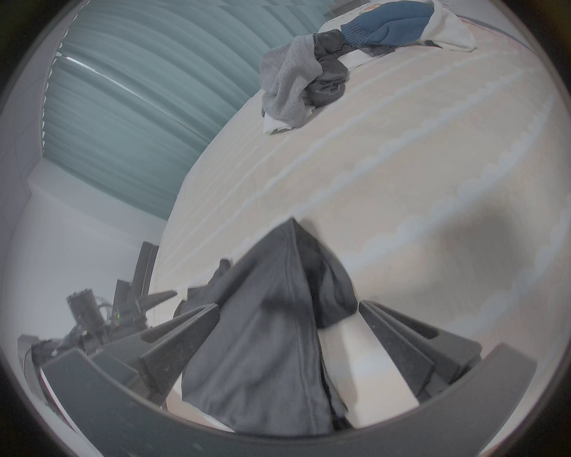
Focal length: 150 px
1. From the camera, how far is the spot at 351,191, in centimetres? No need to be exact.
About 13 centimetres from the camera.
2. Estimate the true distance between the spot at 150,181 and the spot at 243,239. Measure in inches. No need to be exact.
roughly 85 inches
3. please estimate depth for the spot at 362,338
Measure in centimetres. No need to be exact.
9 centimetres or so.
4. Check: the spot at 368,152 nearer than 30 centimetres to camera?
yes
